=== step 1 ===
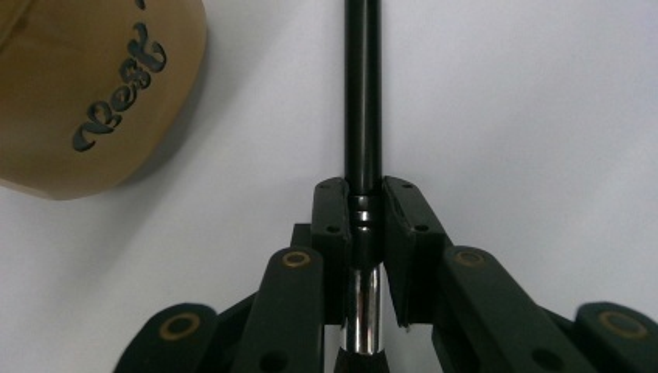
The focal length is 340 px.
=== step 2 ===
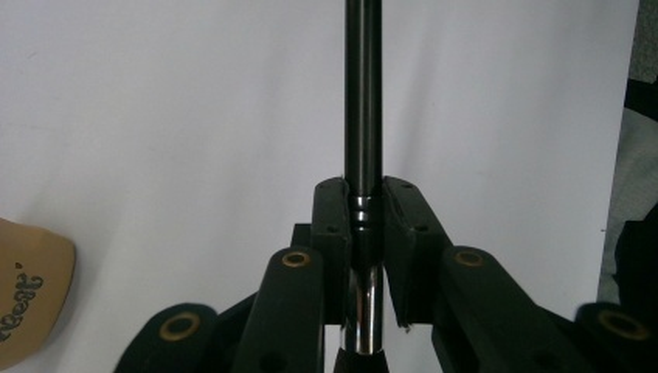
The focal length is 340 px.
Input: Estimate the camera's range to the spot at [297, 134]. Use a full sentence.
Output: The camera sees the spot at [297, 134] at a depth of 21.8 centimetres.
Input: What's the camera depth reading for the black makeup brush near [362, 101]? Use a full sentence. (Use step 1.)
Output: By my estimate, the black makeup brush near [362, 101] is 8.8 centimetres from the camera.
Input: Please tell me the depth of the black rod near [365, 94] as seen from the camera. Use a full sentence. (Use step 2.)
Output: The black rod near [365, 94] sits 8.6 centimetres from the camera.
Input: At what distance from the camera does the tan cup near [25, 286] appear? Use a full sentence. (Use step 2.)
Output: The tan cup near [25, 286] sits 17.5 centimetres from the camera.
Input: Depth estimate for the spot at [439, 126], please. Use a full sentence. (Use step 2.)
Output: The camera is separated from the spot at [439, 126] by 21.0 centimetres.
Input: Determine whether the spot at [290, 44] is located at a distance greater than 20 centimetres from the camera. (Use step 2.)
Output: yes
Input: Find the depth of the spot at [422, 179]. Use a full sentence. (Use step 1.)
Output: The distance from the camera to the spot at [422, 179] is 10.9 centimetres.
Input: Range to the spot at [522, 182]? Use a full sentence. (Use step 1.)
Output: The estimated depth of the spot at [522, 182] from the camera is 10.8 centimetres.
